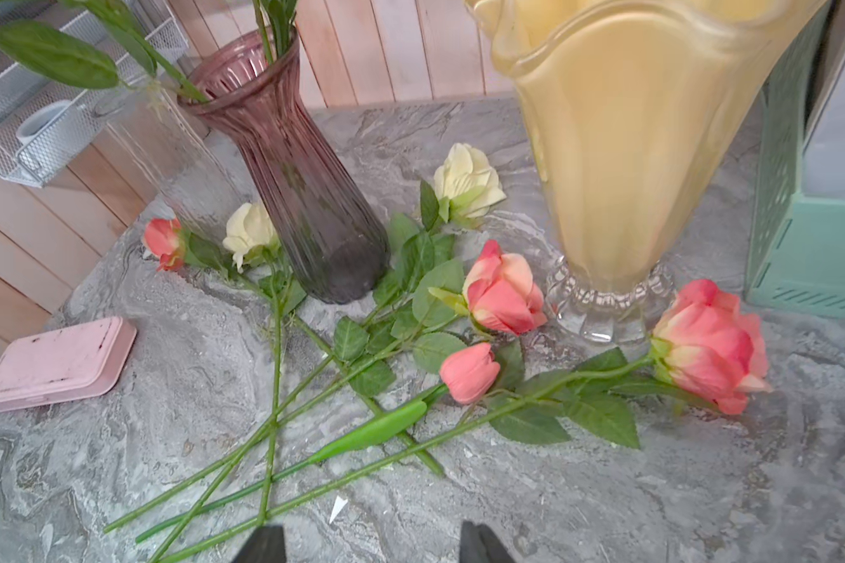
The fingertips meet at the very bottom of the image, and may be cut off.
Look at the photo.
1. Looking at the image, is the large rose @ x=710, y=352 situated on the gripper's left or right?
My answer: right.
2. Relative distance to fingertips: is the marble or the purple vase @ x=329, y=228 closer?
The marble is closer.
3. From the fingertips, how far forward (along the gripper axis) is the large rose @ x=710, y=352, in centimeters?
Looks like 14.7 cm.
